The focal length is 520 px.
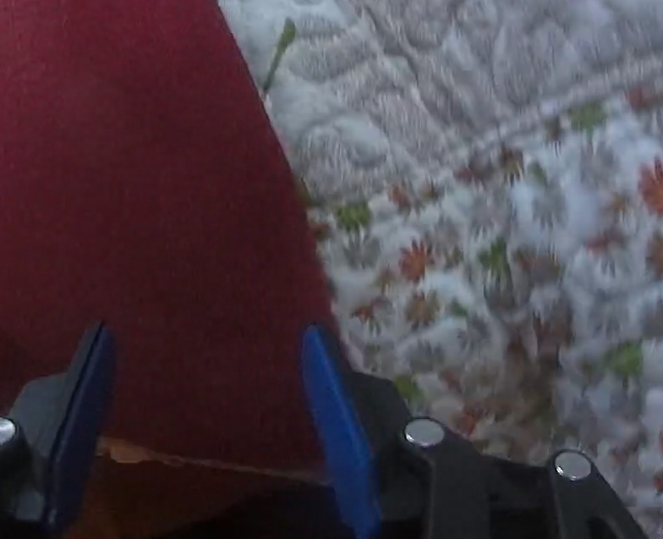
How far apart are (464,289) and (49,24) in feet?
0.59

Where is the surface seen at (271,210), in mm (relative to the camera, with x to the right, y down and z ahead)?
(-20, -20, 175)

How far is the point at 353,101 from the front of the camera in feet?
0.58

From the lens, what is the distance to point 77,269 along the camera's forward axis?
0.579 ft

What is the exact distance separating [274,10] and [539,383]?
16.4 centimetres

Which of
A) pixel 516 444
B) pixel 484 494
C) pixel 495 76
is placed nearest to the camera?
pixel 484 494

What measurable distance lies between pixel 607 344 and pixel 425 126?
0.313ft

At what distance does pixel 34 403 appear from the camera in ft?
0.28

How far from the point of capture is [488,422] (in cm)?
19.1

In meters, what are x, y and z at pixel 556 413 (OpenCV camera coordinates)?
(0.084, 0.053, 0.171)

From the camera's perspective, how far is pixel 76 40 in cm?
15.9

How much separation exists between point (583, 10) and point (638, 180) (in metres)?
0.05

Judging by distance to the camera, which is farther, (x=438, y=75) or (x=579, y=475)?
(x=438, y=75)

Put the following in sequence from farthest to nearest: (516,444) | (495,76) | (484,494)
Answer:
(516,444), (495,76), (484,494)

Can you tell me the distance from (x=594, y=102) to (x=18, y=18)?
0.683 ft

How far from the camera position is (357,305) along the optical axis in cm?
18.7

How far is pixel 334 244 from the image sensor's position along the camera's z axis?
0.18 metres

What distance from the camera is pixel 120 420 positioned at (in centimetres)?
20.8

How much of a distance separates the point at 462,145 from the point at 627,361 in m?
0.09

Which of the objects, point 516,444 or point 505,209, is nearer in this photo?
point 505,209

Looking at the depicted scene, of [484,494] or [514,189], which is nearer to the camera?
[484,494]

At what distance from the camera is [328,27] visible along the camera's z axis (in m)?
0.17

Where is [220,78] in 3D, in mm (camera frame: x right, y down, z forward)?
(-36, -64, 164)
